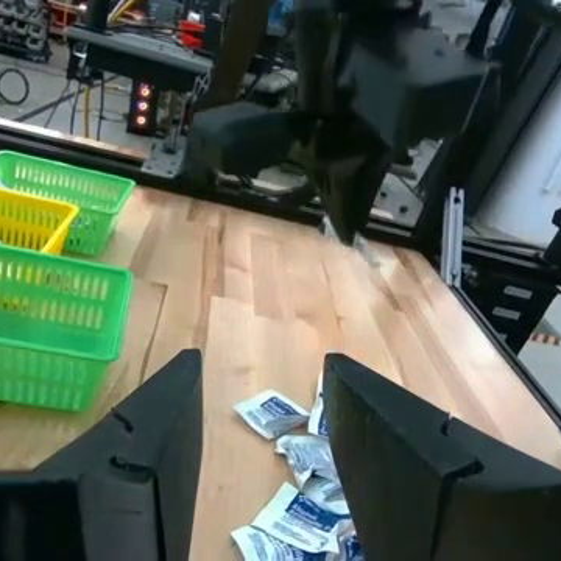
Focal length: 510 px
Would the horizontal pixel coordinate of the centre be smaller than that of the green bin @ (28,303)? no
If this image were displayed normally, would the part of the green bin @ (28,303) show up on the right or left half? left
